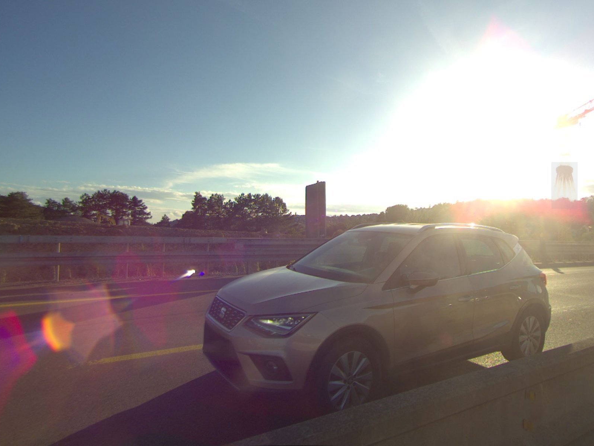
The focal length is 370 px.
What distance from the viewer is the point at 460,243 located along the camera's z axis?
12.1ft

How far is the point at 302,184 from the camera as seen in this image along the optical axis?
14.4m

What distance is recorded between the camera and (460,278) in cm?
347

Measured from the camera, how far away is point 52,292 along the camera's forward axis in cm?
728

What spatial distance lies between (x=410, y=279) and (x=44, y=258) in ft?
30.3

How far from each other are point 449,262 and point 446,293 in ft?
1.02

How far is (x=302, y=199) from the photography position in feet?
46.7

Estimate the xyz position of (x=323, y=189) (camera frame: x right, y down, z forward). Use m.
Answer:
(0.96, -1.19, 13.51)

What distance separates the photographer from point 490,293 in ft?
12.3

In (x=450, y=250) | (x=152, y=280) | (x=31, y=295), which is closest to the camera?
(x=450, y=250)

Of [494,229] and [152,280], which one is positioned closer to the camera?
[494,229]

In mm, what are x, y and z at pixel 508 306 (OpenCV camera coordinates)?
(2240, 849, 3874)

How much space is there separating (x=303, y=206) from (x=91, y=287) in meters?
8.19

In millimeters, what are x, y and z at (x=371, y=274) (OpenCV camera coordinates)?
(739, 489, 3653)

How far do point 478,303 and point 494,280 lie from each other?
40 cm

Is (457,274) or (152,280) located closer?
(457,274)

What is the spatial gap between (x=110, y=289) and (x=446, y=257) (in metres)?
7.04

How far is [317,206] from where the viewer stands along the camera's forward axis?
44.7ft

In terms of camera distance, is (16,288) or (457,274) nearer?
(457,274)

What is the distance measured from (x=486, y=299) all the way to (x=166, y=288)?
261 inches

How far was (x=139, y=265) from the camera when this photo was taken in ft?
52.0

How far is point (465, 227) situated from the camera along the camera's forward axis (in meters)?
3.96

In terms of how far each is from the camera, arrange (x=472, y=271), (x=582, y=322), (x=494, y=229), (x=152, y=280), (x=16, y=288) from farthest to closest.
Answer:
(x=152, y=280), (x=16, y=288), (x=582, y=322), (x=494, y=229), (x=472, y=271)
